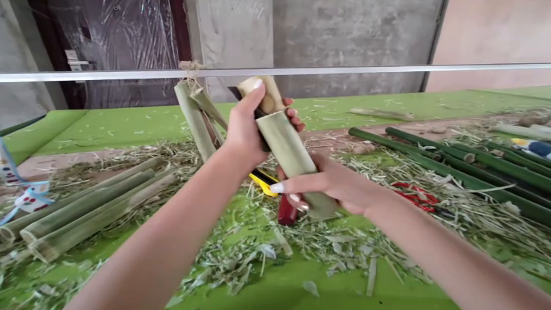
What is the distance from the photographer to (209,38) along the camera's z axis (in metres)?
1.41

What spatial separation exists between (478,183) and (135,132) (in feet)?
3.04

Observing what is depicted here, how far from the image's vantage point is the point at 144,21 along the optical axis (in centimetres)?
152.3

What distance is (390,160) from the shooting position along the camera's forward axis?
0.59 metres

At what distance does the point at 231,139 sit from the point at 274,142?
0.05 meters

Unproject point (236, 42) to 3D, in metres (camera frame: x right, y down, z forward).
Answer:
(-0.263, -1.004, 1.405)

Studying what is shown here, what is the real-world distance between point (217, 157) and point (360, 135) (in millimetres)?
588

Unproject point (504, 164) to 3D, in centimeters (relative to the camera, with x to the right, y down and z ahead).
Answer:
(49.4, 2.3, 52.8)

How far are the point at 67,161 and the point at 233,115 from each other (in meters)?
0.58

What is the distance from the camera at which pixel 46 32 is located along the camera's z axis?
4.472ft

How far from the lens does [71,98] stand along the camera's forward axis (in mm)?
1866

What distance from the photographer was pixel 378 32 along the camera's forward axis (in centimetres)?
224.3

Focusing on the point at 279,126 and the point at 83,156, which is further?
the point at 83,156

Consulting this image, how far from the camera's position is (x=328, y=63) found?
2256mm

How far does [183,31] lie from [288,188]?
6.745 feet

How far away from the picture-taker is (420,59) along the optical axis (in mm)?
2612

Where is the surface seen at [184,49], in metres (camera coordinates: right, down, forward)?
(-0.772, -1.178, 1.770)

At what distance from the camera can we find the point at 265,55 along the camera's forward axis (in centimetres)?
155.2

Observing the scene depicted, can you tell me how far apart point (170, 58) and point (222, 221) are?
194.8 centimetres
